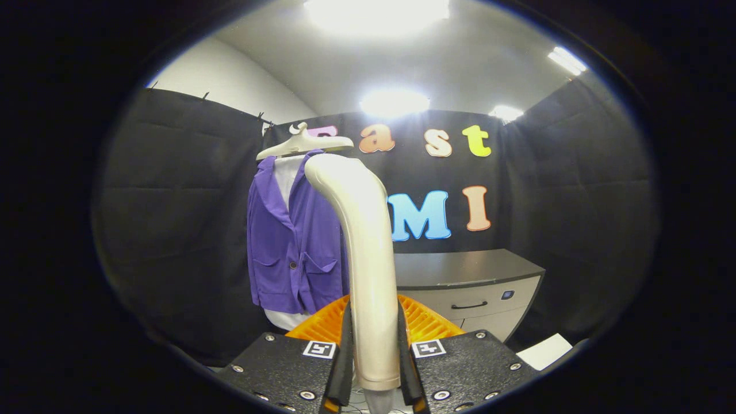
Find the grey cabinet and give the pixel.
(x=471, y=282)
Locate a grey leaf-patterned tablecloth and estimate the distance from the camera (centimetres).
Not in frame
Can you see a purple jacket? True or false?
True
